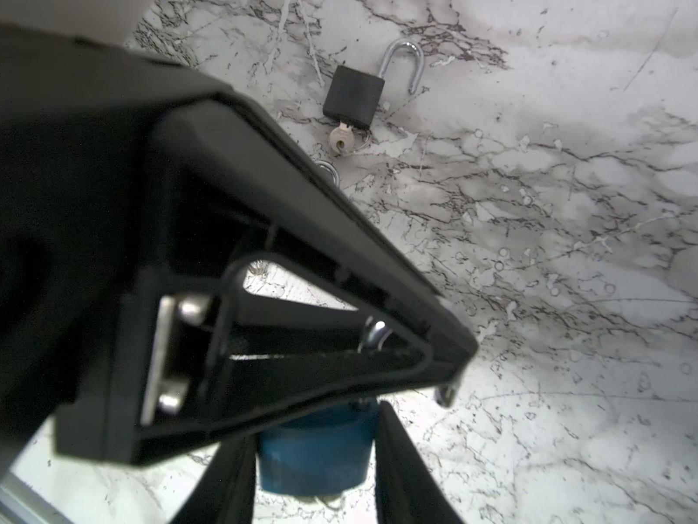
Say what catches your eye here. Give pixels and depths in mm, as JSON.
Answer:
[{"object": "blue padlock", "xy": [312, 461], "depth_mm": 80}]

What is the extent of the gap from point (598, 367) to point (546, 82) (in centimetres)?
15.9

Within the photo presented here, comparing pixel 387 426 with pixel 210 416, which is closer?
pixel 210 416

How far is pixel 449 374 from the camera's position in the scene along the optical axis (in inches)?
3.16

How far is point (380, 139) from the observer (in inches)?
7.44

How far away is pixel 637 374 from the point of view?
0.182 m

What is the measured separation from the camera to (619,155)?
0.606 feet

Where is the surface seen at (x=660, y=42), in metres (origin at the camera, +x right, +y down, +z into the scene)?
(0.180, -0.120, 0.186)

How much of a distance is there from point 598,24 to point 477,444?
0.805 ft

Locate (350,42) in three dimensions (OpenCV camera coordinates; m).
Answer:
(0.000, -0.137, 0.191)

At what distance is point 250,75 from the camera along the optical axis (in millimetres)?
193

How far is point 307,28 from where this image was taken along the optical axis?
0.192 metres

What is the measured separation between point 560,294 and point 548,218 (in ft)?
0.138

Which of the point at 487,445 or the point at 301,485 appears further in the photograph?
the point at 487,445

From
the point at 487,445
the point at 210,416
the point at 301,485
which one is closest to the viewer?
the point at 210,416

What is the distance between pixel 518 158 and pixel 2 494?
0.409m

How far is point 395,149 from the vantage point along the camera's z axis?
0.618 ft

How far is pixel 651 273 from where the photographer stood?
0.183 meters
